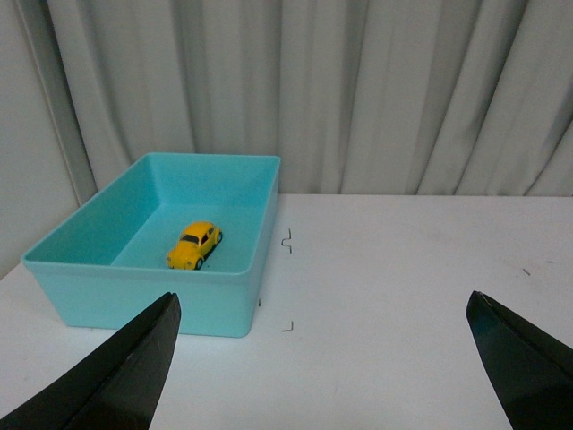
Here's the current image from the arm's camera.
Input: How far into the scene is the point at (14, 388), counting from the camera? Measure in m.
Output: about 0.351 m
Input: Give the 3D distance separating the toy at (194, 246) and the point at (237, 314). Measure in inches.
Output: about 5.1 in
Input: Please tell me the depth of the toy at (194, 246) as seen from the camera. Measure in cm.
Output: about 46.7 cm
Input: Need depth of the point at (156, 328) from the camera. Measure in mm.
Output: about 84 mm
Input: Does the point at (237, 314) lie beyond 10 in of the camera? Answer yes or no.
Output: yes
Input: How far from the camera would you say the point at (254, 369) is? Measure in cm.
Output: about 37.0 cm
